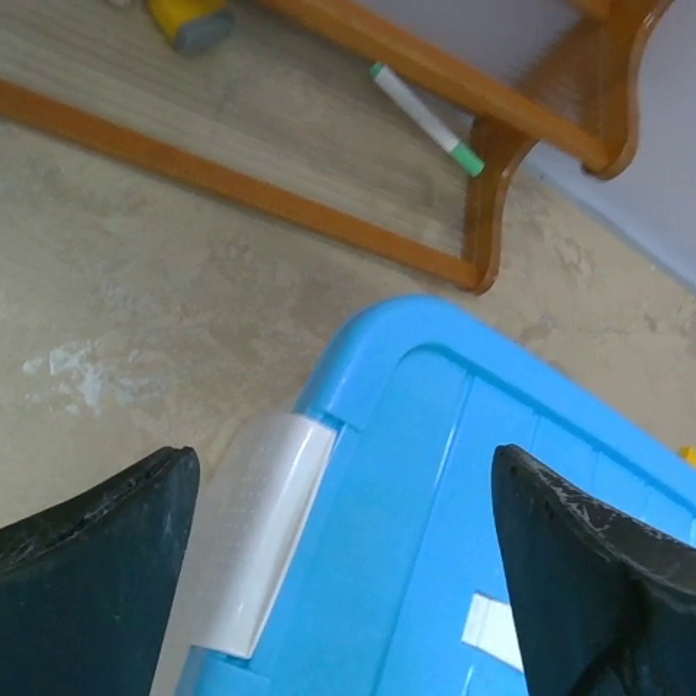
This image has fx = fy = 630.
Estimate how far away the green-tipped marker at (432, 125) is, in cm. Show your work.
Actual size ≈ 12.4 cm
Edges: (371, 66), (480, 172)
Apparent size = √((480 - 371)² + (172 - 66)²) = 152 px
Depth = focal length × actual size / apparent size = 630 × 12.4 / 152 = 51.4 cm
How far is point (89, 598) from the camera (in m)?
0.091
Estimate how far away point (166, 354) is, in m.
0.388
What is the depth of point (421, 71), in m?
0.351
